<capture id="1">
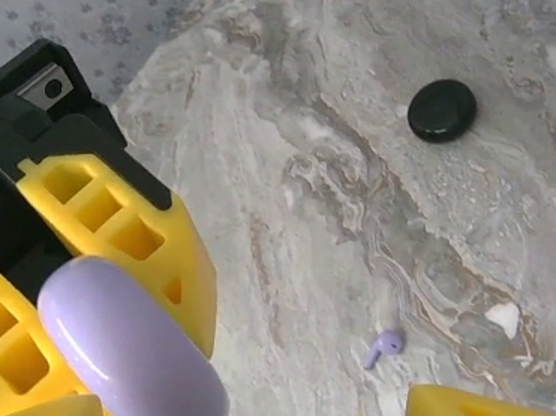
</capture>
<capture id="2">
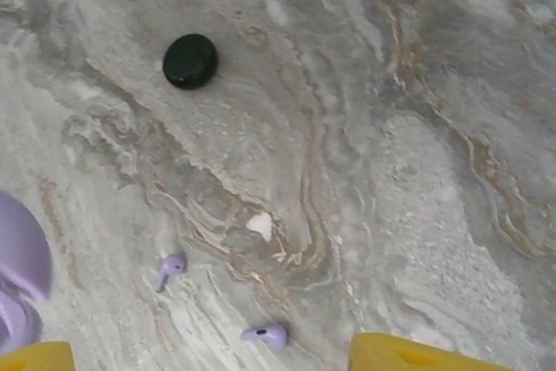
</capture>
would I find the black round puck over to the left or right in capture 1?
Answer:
right
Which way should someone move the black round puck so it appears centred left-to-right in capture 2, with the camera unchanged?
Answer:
right
